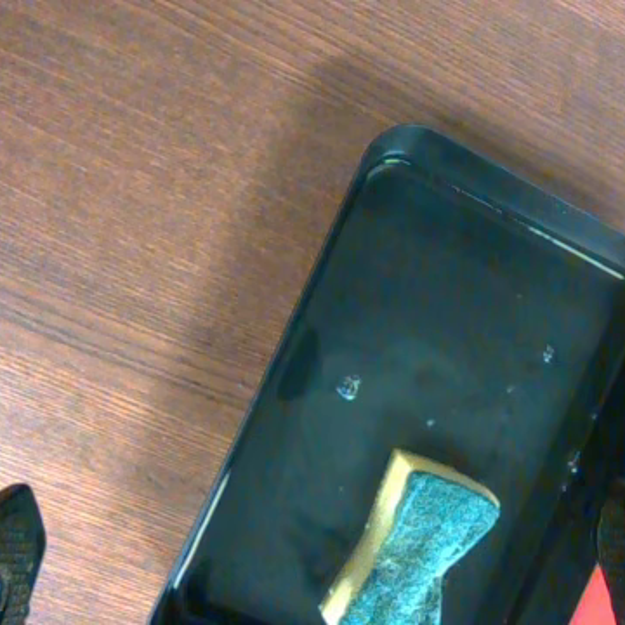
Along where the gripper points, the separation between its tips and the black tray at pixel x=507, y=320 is 20 centimetres.
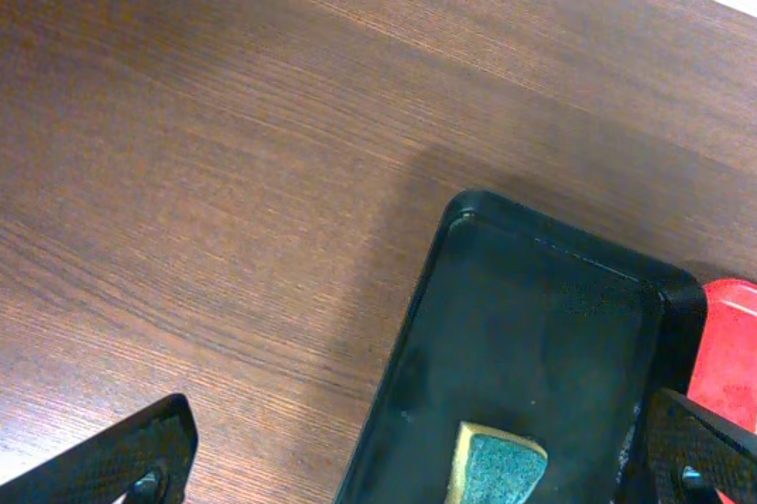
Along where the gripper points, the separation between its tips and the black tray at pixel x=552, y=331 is 20 centimetres.
